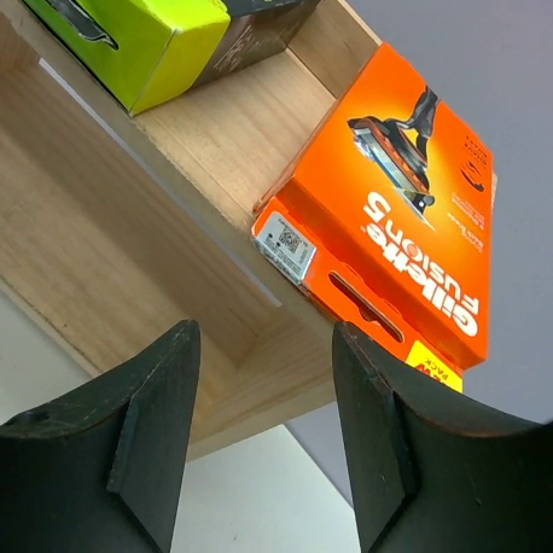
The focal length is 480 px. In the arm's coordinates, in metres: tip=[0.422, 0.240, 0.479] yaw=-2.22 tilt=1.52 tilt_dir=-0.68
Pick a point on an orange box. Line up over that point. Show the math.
Orange box: at (374, 221)
Going straight down, the gripper lands at: (44, 476)
Error right in the image ≈ 0.036 m
Error up in the image ≈ 0.044 m
Image right, in the arm's axes = (cos(yaw), sin(yaw)) = (cos(-2.22), sin(-2.22)) = (-0.605, -0.797)
Image up, in the arm's axes = (-sin(yaw), cos(yaw)) = (0.797, -0.605)
Move = error right × image right + error up × image up = 0.036 × (-0.605, -0.797) + 0.044 × (0.797, -0.605) = (0.013, -0.055) m
Target = tip + move = (0.422, 0.240) + (0.013, -0.055) = (0.435, 0.185) m
Length of the move = √(0.013² + (-0.055)²) = 0.057 m
Lined up before moving (within 0.02 m)? 0.057 ≥ 0.02, so no
